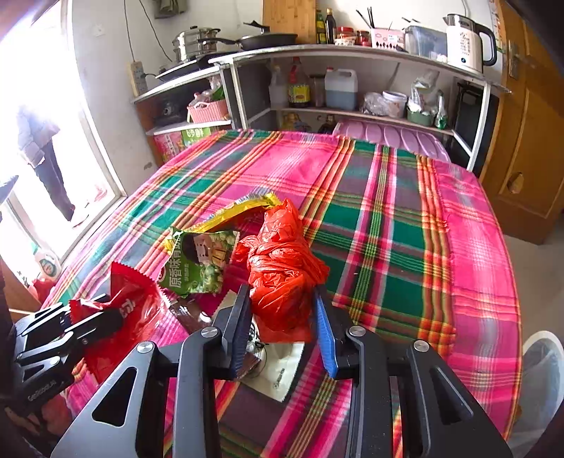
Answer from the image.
Query: Need the closer of point (108, 229) and point (388, 346) to the camera. Format: JSON
Result: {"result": "point (388, 346)"}
Query: Distance of point (163, 148) from the lens? Answer in cm. Roughly is fine. Format: JSON
Result: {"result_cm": 116}
Query: So how far away from us is point (402, 336) in this picture? Answer in cm. Roughly is fine. Format: JSON
Result: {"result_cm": 13}
Query: What distance is point (320, 109) from the camera at? Answer in cm. Roughly is fine. Format: JSON
Result: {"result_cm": 94}
Query: I need to know: is point (231, 260) over 10 centimetres from the camera? Format: JSON
Result: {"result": true}
Query: how far is point (108, 229) from point (388, 346) in real life
Answer in cm. Roughly is fine. Format: JSON
Result: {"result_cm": 37}
Query: the depth at point (345, 194)? Answer in cm. Roughly is fine. Format: JSON
Result: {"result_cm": 25}
